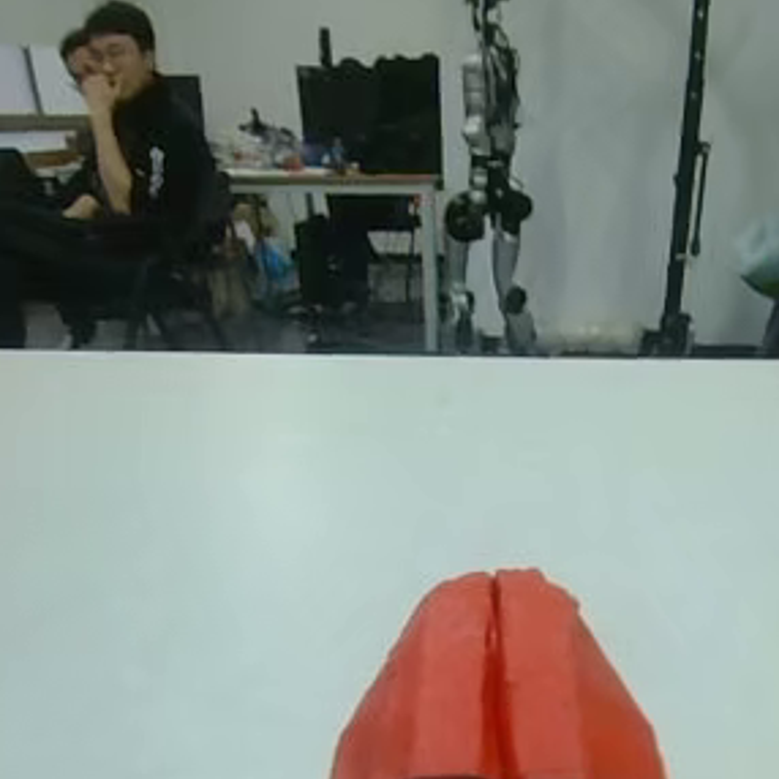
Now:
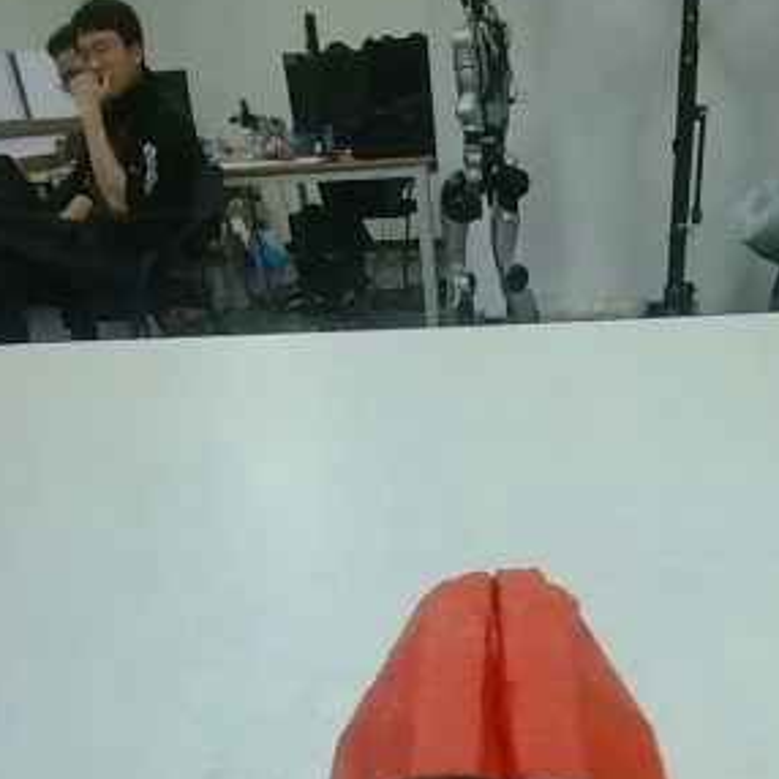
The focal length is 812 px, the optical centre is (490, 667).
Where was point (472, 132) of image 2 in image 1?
[479, 154]
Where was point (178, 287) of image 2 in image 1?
[178, 289]
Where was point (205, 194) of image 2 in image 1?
[210, 200]
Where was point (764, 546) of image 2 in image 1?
[701, 601]
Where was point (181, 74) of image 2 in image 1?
[193, 80]
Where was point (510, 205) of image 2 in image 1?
[512, 228]
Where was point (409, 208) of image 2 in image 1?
[414, 224]
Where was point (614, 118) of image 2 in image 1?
[618, 148]
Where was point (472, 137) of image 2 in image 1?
[478, 160]
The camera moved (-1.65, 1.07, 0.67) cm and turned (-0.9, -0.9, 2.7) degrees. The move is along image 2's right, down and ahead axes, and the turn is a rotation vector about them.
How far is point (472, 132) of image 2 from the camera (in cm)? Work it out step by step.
In image 1: (479, 154)
Lens distortion: small
With the camera's turn undone = (479, 154) rotated by (0.9, 0.9, -2.7) degrees = (467, 137)
Shift in x = 467 - 472 = -5 px, too small to triangulate
Estimated depth ~ 214.5 cm
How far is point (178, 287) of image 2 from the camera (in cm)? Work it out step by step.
In image 1: (178, 289)
Lens distortion: small
With the camera's turn undone = (178, 289) rotated by (0.9, 0.9, -2.7) degrees = (173, 291)
Shift in x = 173 - 178 = -5 px, too small to triangulate
Estimated depth ~ 250.1 cm
